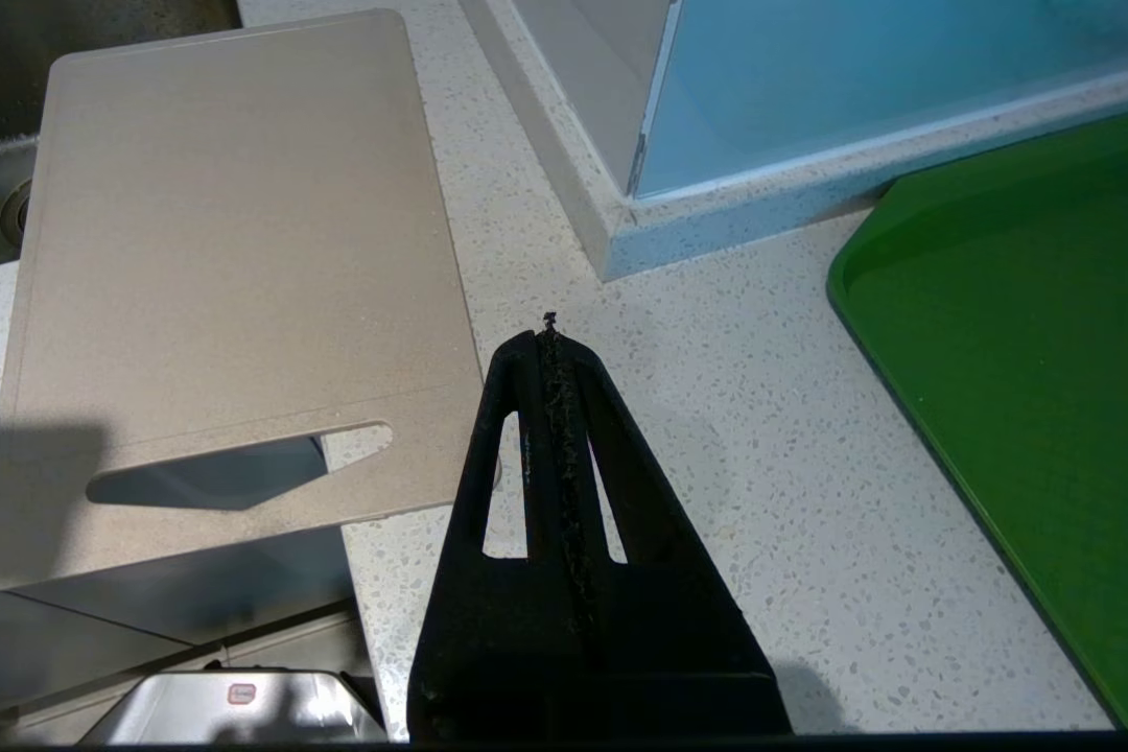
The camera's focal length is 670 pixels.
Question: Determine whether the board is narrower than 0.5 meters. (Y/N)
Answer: Y

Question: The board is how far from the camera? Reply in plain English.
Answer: The depth is 0.386 meters.

